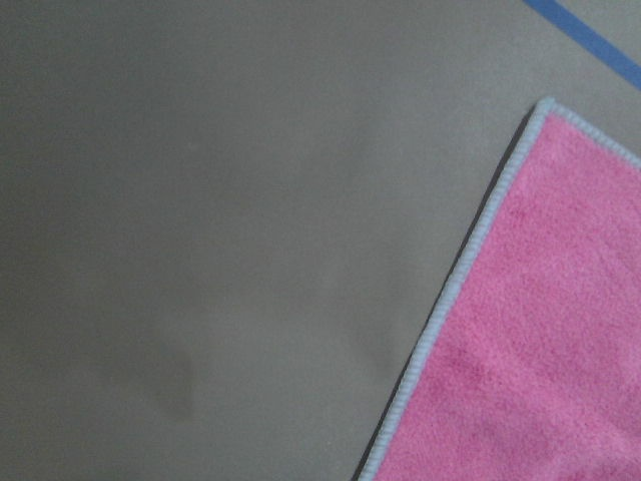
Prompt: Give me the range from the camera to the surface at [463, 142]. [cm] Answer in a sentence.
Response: From where the picture was taken, the surface at [463, 142] is about 20.4 cm away.

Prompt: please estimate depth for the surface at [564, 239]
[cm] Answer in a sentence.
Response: From the lens, the surface at [564, 239] is about 21.2 cm away.

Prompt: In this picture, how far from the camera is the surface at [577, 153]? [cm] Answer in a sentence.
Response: Relative to the camera, the surface at [577, 153] sits at a depth of 21.4 cm.

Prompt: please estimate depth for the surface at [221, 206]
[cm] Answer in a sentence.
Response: The surface at [221, 206] sits 18.5 cm from the camera.

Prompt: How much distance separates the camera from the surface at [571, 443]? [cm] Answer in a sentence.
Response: The camera sees the surface at [571, 443] at a depth of 21.0 cm.

